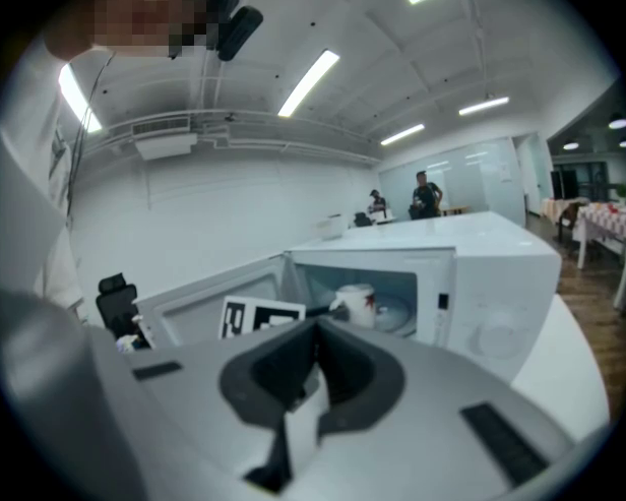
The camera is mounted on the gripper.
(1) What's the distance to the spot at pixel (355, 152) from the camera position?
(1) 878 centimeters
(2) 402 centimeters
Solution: (2) 402 centimeters
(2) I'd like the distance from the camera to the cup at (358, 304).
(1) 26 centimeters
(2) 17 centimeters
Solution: (1) 26 centimeters
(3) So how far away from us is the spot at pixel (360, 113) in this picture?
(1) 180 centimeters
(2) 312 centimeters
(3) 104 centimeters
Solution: (2) 312 centimeters
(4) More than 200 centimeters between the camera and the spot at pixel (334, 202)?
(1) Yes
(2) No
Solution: (1) Yes
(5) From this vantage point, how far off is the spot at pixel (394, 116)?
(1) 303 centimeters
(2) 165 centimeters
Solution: (1) 303 centimeters
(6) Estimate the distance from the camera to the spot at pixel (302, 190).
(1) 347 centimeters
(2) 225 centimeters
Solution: (1) 347 centimeters
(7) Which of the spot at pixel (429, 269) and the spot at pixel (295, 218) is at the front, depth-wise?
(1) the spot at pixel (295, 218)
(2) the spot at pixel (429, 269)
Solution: (2) the spot at pixel (429, 269)
